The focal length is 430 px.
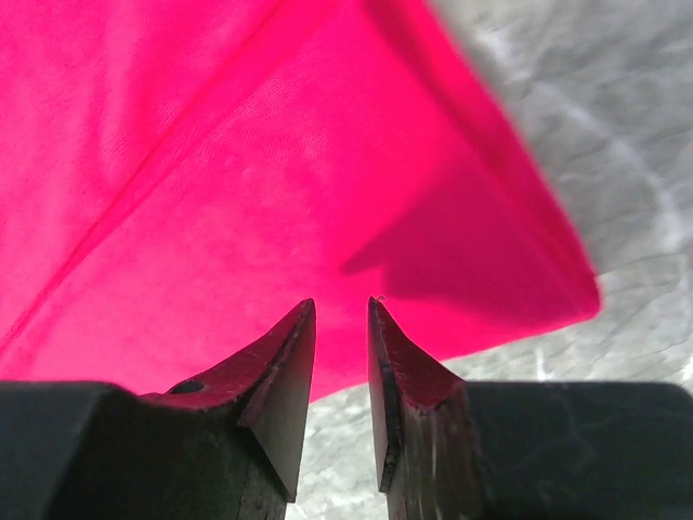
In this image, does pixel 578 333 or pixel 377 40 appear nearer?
pixel 377 40

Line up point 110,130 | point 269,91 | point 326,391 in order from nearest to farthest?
point 269,91
point 110,130
point 326,391

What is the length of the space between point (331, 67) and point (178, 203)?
0.274ft

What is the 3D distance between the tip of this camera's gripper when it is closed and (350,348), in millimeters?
40

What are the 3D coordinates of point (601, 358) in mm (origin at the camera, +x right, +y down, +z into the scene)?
(89, 36, 152)

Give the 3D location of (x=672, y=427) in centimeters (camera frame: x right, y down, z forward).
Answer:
(2.4, 1.3, 3.1)

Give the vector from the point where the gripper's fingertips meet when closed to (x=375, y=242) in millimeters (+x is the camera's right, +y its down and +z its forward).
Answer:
(12, -24, 2)

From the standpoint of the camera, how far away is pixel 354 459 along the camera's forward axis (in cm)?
22.9

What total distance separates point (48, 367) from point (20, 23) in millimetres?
211

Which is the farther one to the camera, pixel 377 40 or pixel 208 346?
pixel 208 346

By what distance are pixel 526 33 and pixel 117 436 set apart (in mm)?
120

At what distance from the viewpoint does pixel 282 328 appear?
0.115 meters

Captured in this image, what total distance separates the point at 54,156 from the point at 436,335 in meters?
0.170

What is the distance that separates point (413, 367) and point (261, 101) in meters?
0.097

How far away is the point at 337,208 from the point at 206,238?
60 millimetres

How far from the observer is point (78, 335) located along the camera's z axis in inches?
9.42

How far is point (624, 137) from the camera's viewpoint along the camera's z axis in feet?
0.372

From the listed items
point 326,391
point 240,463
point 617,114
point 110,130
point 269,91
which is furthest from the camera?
point 326,391

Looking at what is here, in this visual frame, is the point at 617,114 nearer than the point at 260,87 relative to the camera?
Yes

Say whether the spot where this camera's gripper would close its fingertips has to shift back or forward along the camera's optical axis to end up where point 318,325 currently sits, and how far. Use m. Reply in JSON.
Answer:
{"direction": "forward", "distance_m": 0.032}

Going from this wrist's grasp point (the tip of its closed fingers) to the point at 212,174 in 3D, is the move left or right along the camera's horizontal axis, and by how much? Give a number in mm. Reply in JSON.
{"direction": "left", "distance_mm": 47}

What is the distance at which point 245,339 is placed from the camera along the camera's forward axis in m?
0.200

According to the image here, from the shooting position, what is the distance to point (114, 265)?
19.8 cm

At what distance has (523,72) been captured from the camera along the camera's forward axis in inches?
4.40

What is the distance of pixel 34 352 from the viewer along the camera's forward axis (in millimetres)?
260

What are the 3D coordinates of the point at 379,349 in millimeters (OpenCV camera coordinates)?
(6, 22, 101)

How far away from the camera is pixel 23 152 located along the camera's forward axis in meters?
0.175
